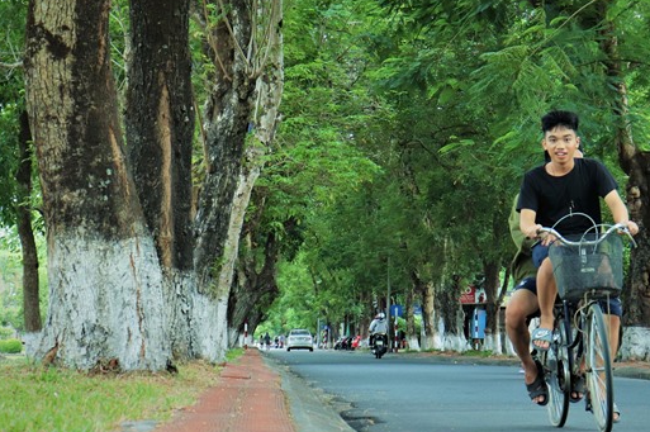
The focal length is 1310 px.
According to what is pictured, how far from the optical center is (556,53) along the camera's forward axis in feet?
63.7

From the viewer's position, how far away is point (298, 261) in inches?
3134

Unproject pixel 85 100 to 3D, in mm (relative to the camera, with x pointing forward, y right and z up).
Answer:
(11594, -2093, 1009)

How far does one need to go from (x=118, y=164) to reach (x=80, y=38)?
3.93 ft

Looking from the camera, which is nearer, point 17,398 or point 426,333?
point 17,398

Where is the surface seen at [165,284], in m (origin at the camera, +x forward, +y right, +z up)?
(14.42, -1.74, -0.75)

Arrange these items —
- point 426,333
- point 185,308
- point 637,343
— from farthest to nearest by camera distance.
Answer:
point 426,333 > point 637,343 > point 185,308

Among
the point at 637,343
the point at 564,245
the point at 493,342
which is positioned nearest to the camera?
the point at 564,245

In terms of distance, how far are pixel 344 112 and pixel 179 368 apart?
18926mm

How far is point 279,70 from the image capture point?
21.7 m

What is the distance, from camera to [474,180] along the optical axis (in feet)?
114

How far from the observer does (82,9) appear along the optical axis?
37.5 ft

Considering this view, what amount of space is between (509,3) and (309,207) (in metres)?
16.8

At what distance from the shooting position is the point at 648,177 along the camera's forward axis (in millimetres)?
26136

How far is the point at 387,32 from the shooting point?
88.3 ft

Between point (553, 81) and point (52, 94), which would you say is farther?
point (553, 81)

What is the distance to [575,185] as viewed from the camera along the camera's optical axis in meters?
8.93

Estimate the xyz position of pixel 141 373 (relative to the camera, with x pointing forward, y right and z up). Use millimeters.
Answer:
(11940, -1658, -1420)

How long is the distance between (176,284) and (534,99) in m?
5.67

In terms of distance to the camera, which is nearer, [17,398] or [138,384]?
[17,398]

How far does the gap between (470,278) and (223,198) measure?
1283 inches

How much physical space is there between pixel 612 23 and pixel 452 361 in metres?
16.6

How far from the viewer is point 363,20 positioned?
96.5 feet
